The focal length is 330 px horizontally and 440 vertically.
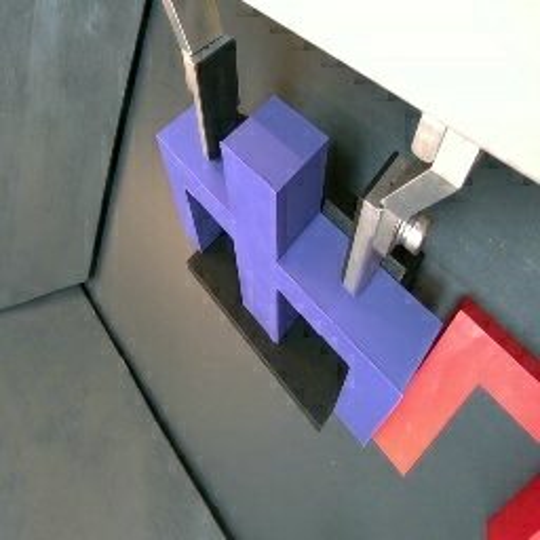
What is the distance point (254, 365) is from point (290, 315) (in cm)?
7.1

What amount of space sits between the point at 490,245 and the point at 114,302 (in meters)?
0.33

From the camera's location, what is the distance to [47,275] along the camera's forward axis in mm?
358

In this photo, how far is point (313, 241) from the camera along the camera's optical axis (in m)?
0.15

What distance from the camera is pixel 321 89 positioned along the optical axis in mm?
202

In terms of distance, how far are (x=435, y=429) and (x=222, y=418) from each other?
0.17 metres

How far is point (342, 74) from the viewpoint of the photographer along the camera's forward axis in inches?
7.62

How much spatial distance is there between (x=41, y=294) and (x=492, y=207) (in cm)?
42.1

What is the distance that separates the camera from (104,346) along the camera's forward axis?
35.0 cm

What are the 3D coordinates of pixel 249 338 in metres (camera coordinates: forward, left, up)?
(0.202, 0.009, -0.032)

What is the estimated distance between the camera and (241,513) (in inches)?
10.72

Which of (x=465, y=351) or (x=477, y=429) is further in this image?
(x=477, y=429)

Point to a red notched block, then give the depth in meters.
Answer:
(465, 359), 0.144 meters

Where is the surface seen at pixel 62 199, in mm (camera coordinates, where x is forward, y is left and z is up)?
(327, 202, 53)

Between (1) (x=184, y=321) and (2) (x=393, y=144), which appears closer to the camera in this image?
(2) (x=393, y=144)

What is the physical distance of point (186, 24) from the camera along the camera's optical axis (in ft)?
0.42

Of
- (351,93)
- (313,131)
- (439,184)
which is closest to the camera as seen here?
(439,184)

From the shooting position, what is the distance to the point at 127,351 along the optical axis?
0.35 metres
